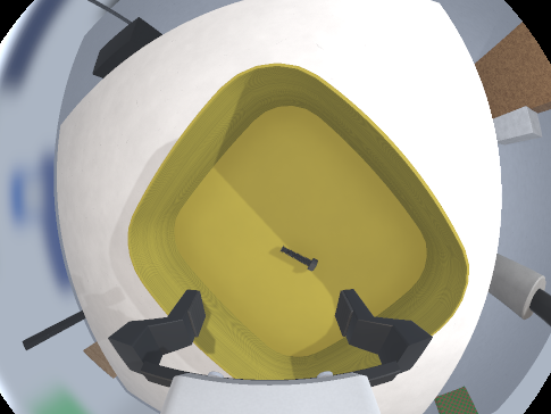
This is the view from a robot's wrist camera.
> Camera view: the bolt at (301, 258) left or right of the gripper? Use a full sentence.
From the hand's current position, the bolt at (301, 258) is to the right.
> If the end effector travels 70 mm straight along where it's pointed, does it stop short of the bolt at (301, 258)? (yes/no)
yes
> Forward distance along the gripper's pointing direction, fingertips to the spot at (297, 238)? Use a full sentence.
Ignoring sideways offset, the spot at (297, 238) is ahead of the fingertips along the gripper's axis by 111 mm.
